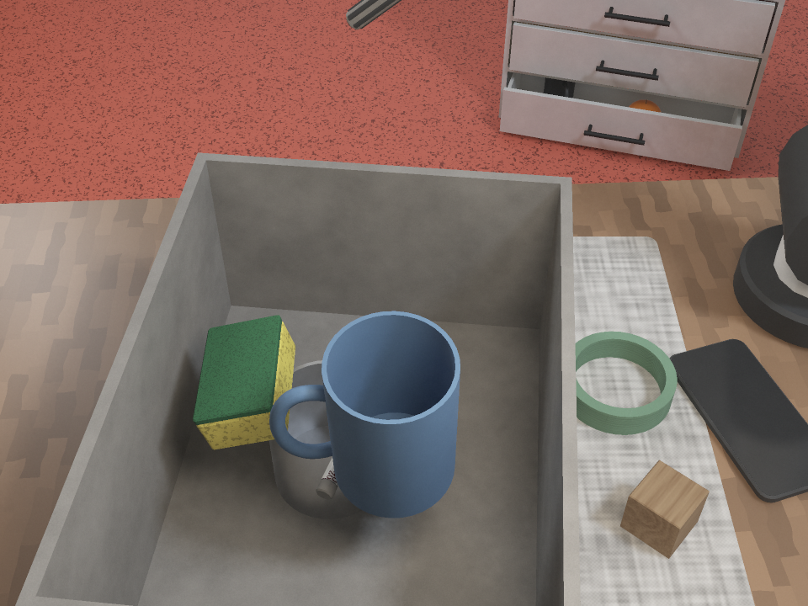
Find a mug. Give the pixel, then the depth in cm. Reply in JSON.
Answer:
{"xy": [385, 386], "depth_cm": 68.7}

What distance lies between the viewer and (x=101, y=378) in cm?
87.1

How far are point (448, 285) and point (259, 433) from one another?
0.806 feet

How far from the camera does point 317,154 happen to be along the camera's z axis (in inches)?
90.44

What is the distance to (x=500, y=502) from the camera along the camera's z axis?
0.78 metres

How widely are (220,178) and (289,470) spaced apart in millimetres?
247

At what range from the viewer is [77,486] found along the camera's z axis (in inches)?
23.26

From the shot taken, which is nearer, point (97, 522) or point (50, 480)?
point (97, 522)

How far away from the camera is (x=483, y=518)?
770 millimetres

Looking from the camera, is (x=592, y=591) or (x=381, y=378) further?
(x=592, y=591)

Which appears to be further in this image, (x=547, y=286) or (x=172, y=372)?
(x=547, y=286)

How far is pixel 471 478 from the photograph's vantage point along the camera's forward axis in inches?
31.31

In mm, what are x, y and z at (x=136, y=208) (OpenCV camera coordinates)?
(-272, -96, 1028)

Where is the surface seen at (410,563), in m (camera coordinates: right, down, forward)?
(0.005, 0.192, 0.743)

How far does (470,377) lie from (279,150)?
1537mm

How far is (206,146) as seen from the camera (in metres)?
2.32

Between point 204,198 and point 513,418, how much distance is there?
1.019 ft

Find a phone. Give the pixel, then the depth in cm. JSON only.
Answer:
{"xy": [747, 417], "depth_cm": 83.2}

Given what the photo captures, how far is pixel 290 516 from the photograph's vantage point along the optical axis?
77.1 cm
